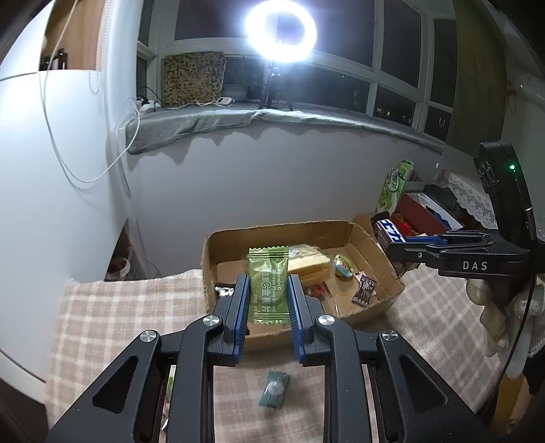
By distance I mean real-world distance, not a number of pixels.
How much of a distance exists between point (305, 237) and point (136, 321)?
29.7 cm

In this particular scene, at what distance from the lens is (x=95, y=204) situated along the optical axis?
15.90 inches

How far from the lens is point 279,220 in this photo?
0.82 m

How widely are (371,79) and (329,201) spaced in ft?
4.12

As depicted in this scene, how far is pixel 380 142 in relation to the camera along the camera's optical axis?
73.0cm

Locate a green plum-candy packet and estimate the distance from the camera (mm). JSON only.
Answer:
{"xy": [267, 284], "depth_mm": 118}

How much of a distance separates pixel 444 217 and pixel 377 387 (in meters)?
1.01

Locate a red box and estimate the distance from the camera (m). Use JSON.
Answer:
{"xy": [420, 212], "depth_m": 0.700}

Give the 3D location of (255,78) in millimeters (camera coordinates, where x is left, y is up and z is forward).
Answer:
(81, 897, 1037)

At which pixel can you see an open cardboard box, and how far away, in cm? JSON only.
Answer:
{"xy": [272, 230], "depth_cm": 32.5}

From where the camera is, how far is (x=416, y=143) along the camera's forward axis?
0.78 m

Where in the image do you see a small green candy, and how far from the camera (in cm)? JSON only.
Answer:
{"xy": [274, 393], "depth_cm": 17.8}

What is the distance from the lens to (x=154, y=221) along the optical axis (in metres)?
0.67

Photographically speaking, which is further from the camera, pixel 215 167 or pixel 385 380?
pixel 215 167

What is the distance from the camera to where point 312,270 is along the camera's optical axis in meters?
0.27

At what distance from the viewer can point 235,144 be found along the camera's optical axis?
1.989 feet

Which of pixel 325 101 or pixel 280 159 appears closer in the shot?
pixel 280 159

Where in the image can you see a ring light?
(280, 30)

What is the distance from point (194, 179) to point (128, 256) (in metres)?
0.39

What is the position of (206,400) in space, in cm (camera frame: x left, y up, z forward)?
(1.7, -4.8, 4.1)

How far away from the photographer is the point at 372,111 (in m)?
1.37

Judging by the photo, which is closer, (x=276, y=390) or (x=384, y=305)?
(x=276, y=390)
